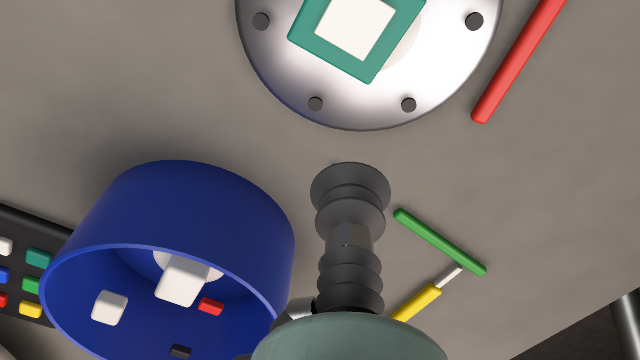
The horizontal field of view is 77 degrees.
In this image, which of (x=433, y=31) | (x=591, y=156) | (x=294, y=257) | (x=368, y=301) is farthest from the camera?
(x=294, y=257)

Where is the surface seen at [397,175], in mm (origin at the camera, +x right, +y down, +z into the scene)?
(75, -4, 387)

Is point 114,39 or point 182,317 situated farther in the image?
point 182,317

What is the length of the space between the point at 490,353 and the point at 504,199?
0.959ft

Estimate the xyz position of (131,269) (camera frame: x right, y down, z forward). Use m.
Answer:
(-0.229, 0.109, 0.489)

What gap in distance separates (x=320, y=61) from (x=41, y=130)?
27.6 cm

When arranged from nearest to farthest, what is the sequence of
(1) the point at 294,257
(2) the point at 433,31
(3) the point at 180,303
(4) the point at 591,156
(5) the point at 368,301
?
(5) the point at 368,301 < (2) the point at 433,31 < (4) the point at 591,156 < (3) the point at 180,303 < (1) the point at 294,257

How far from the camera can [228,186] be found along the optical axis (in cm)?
37.9

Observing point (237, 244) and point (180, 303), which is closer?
point (237, 244)

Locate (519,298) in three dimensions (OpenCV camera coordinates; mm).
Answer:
(244, 145, 491)

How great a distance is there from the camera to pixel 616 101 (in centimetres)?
32.8

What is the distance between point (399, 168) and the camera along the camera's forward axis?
38.2 centimetres

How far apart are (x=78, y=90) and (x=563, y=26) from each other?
39.4cm

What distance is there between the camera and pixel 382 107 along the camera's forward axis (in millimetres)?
329

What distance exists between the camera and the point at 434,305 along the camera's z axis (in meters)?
0.510

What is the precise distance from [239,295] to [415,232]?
241mm

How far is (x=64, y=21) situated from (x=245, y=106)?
151 mm

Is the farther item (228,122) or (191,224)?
(228,122)

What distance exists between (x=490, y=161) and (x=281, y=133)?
194 mm

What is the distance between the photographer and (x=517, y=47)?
0.295 meters

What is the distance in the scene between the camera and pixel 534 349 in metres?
1.907

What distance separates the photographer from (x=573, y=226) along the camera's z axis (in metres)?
0.414

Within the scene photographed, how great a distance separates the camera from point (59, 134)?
38.0cm
